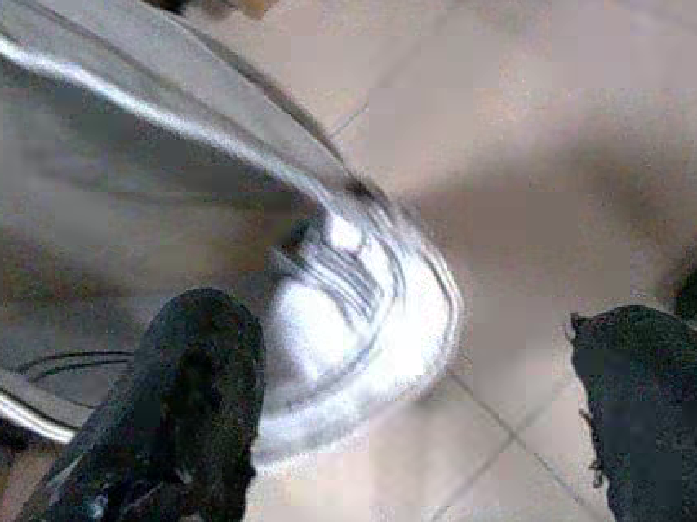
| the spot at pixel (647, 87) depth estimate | 82 centimeters. |
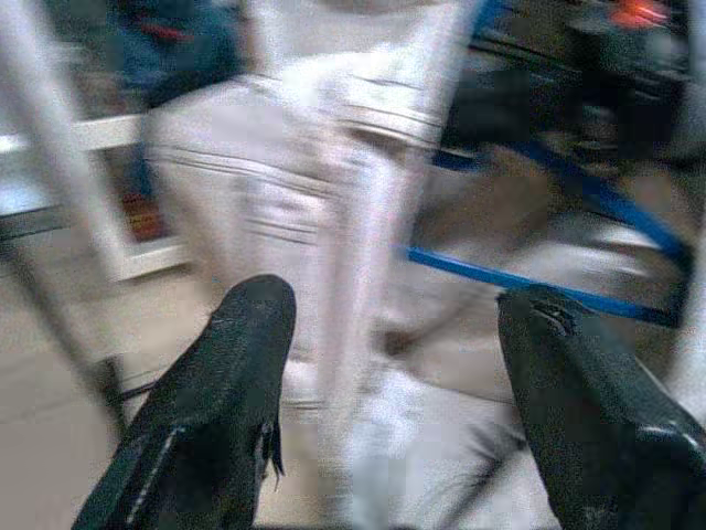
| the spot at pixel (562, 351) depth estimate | 7 centimeters. |
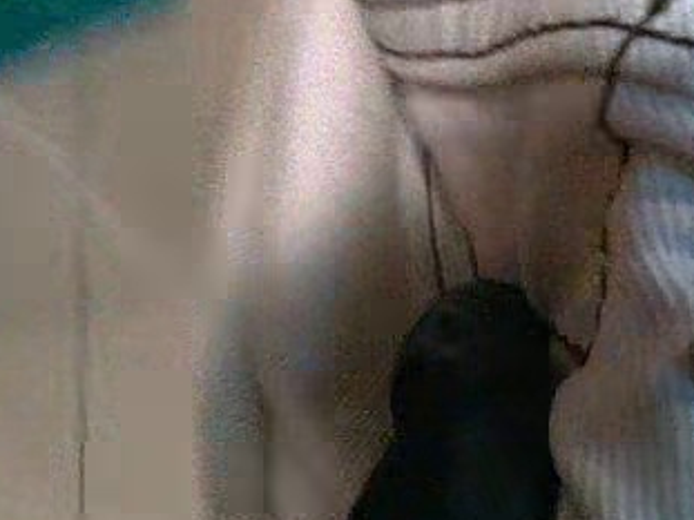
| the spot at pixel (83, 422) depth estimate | 94 centimeters. |
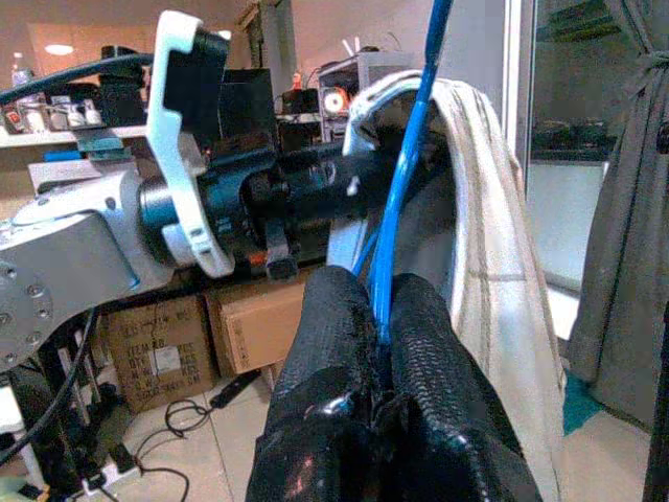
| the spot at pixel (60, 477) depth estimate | 110 centimeters. |
